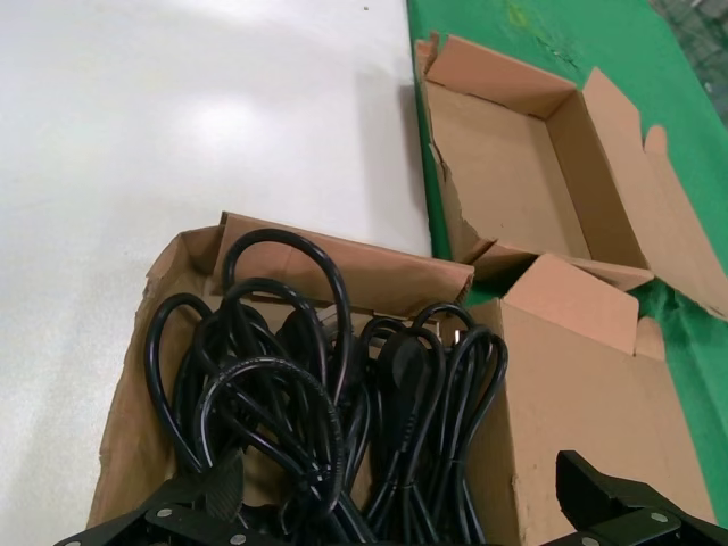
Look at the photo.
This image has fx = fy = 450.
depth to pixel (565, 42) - 66.4 centimetres
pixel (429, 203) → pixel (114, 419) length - 29.5 centimetres
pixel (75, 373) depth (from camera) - 24.7 centimetres
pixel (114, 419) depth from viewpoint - 20.6 centimetres
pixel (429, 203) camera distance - 40.4 centimetres
